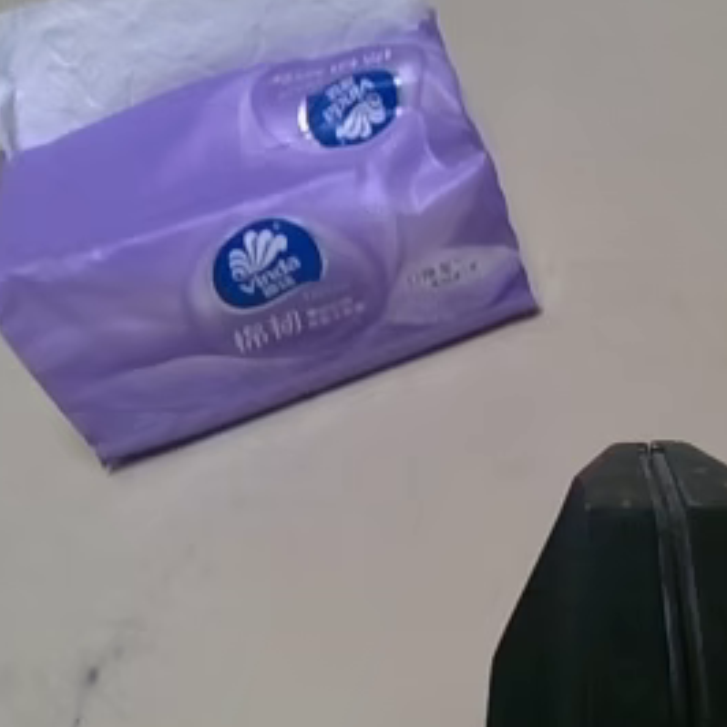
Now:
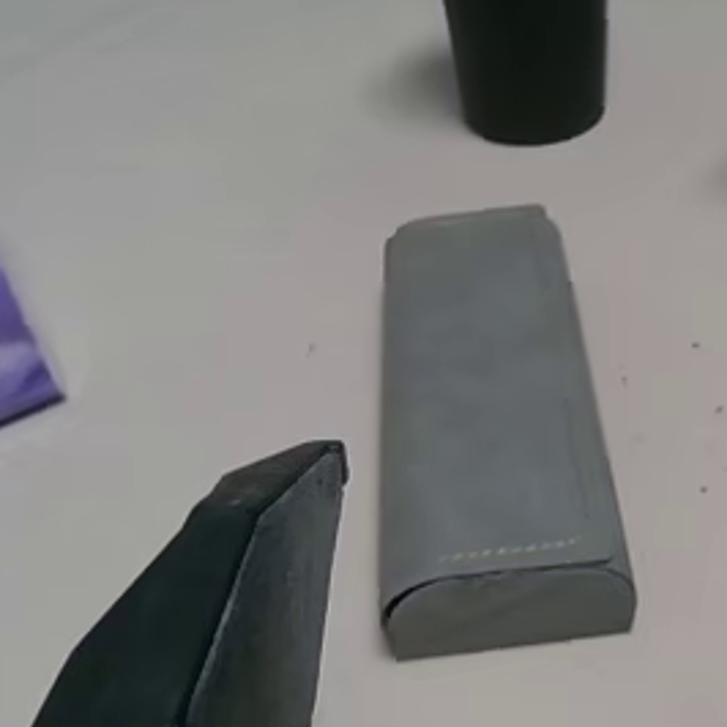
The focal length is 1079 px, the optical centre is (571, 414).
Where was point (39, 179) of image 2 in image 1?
[503, 24]
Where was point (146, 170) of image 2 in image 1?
[623, 18]
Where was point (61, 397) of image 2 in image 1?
[537, 310]
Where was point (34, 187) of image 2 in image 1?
[498, 34]
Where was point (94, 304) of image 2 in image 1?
[569, 188]
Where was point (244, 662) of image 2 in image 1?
on the gripper
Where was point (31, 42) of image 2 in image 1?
out of view
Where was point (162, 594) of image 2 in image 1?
on the gripper
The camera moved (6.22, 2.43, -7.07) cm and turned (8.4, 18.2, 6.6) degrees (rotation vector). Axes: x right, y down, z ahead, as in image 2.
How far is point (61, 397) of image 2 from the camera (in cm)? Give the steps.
Same point in image 1: (537, 310)
Lens distortion: small
Without the rotation = (537, 310) rotated by (-8.4, -18.2, -6.6) degrees = (176, 494)
Shift in x = 176 - 61 = 115 px
Pixels from centre = 176 - 571 = -395 px
Depth = (focal length × move right - pixels from centre × move ahead) / shift = (1079 × 6.22 - (-395) × (-7.07)) / 115 = (6711.38 - 2792.65) / 115 = 3918.73 / 115 = 34.1 cm
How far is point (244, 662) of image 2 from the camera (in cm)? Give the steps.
Same point in image 1: it moves with the camera, so can't triangulate
Estimated depth ≈ 9.2 cm
